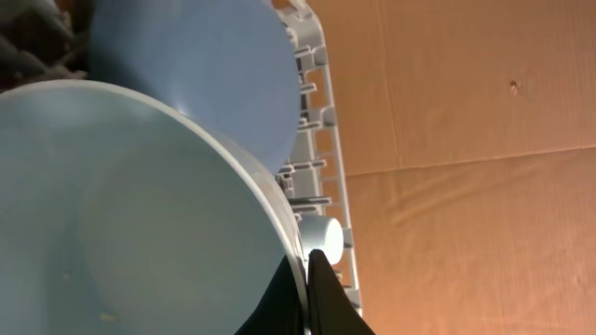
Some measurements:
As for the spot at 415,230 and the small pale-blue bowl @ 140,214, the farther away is the spot at 415,230.
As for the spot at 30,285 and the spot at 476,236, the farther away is the spot at 476,236.
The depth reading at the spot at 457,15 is 51.3 cm.
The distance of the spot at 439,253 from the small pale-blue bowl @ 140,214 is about 55.7 cm.
